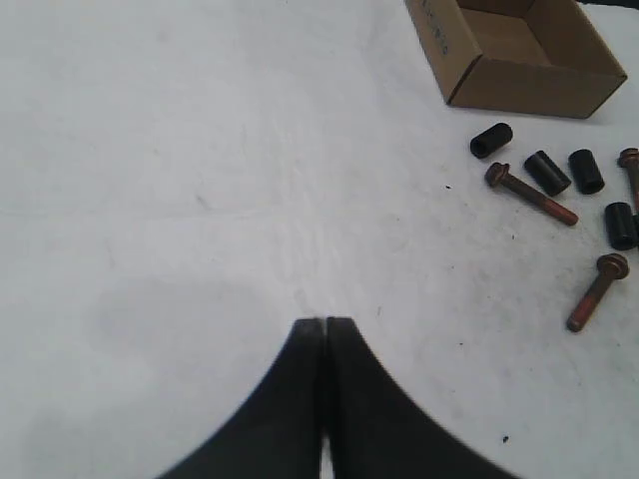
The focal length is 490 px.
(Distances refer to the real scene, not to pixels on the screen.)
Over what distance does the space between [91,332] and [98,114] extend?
14.2 centimetres

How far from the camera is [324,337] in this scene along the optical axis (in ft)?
0.34

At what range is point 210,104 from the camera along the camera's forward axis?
337 mm

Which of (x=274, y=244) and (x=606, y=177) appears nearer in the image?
(x=274, y=244)

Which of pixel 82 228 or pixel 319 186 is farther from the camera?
pixel 319 186

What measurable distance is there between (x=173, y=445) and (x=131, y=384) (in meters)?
0.03

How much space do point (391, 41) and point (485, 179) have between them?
6.31 inches

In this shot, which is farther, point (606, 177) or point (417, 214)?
point (606, 177)

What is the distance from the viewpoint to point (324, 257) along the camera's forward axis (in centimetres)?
29.2

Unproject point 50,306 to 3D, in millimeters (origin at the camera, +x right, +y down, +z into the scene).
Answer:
(-126, 42, 233)

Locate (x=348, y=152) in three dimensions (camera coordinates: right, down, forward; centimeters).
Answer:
(2.0, -4.7, 34.9)

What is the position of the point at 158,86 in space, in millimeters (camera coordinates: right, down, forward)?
(-109, -89, 334)

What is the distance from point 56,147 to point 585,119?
1.422ft

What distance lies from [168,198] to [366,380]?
224 mm

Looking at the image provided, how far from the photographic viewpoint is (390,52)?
17.13 inches

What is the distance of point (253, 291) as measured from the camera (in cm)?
26.6

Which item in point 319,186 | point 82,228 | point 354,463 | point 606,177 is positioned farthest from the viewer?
point 606,177

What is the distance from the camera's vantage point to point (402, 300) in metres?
0.29

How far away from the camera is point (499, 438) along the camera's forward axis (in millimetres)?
259

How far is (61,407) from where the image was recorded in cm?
21.1

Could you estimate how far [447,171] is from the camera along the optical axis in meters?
0.37

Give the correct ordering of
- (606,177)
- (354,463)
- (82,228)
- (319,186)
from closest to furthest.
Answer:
(354,463) < (82,228) < (319,186) < (606,177)
